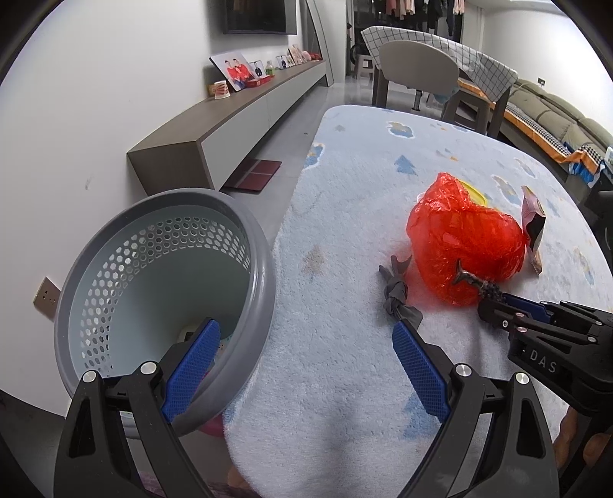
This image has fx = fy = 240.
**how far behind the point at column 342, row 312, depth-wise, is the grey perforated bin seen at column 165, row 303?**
156 millimeters

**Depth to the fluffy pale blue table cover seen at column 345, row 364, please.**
145 millimeters

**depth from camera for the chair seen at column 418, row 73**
685 millimeters

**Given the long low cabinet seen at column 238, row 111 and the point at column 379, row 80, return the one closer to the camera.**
the long low cabinet seen at column 238, row 111

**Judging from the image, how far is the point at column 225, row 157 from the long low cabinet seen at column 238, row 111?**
183 millimeters

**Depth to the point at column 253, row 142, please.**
863 millimeters

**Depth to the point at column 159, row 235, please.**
271 millimeters

